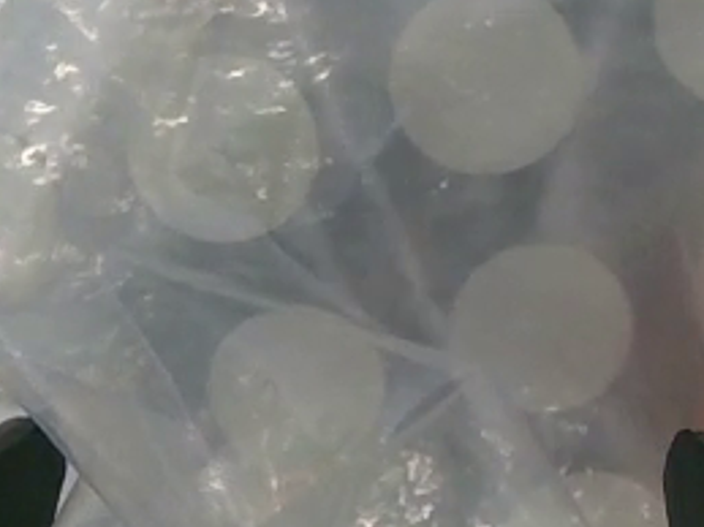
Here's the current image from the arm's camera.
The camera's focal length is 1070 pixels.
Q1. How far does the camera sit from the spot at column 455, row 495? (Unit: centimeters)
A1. 18.1 cm

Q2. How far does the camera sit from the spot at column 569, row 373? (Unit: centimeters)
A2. 17.6 cm

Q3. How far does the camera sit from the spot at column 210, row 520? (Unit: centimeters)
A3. 18.3 cm

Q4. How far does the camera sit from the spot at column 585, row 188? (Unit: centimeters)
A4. 17.1 cm

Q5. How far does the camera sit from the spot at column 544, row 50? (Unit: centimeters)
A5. 16.6 cm

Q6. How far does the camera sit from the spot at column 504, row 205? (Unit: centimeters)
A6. 17.2 cm

